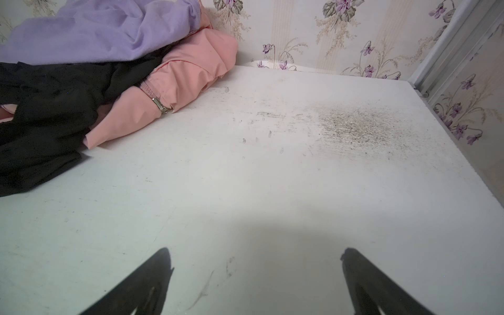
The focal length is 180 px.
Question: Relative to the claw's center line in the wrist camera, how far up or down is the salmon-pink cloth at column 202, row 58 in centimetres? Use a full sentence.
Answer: The TCP, moving up or down in the tool frame to center on the salmon-pink cloth at column 202, row 58, needs to go 9.1 cm up.

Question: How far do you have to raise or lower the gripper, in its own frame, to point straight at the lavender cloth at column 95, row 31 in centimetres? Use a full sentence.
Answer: From the hand camera's perspective, the lavender cloth at column 95, row 31 is offset from the gripper centerline by 12.1 cm up.

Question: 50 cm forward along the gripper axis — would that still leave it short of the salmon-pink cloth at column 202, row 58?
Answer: no

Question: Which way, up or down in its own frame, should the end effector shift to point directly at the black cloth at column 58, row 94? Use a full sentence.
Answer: In the gripper's frame, the vertical direction toward the black cloth at column 58, row 94 is up.

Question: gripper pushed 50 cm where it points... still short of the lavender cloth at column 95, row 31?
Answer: no

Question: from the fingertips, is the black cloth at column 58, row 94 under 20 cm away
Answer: no

